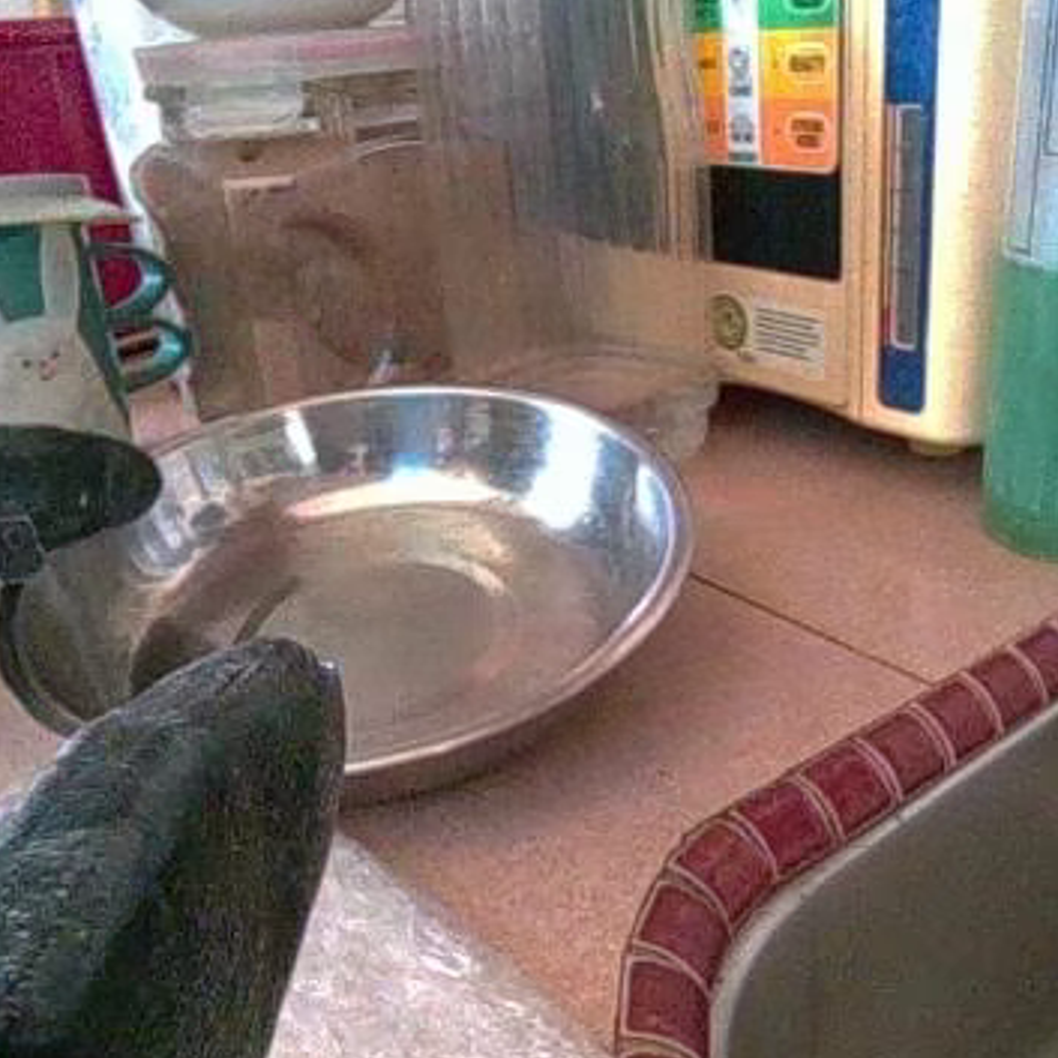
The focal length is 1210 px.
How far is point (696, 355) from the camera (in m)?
0.422
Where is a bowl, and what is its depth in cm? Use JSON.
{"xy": [397, 540], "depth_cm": 36.9}
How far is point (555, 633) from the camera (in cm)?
32.1
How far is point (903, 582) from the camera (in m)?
0.345
